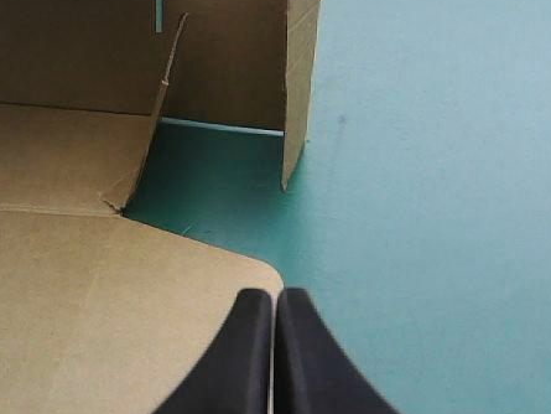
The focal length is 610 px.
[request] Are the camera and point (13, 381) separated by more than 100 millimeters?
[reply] Yes
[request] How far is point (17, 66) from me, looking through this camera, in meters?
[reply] About 0.397 meters from the camera.
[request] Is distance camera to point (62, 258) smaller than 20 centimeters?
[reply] No
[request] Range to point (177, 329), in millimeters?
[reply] About 304 millimeters from the camera.
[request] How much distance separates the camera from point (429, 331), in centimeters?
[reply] It's about 31.2 centimeters away.
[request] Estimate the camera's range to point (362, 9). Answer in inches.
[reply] It's roughly 22.2 inches from the lens.
